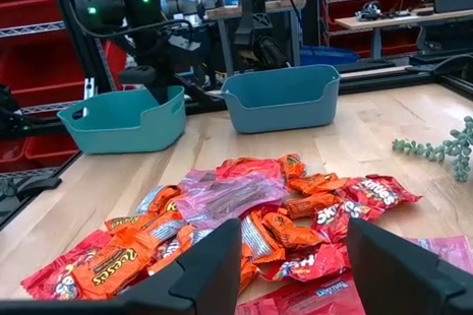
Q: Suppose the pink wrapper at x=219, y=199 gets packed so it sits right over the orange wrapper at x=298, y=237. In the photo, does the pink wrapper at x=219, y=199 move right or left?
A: right
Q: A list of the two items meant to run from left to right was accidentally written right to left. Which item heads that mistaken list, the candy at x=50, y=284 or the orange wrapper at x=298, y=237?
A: the orange wrapper
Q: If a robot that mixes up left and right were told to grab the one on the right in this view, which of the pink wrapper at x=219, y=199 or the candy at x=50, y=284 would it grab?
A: the candy
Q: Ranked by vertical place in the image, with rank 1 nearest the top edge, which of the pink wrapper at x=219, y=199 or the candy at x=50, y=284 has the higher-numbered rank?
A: the candy
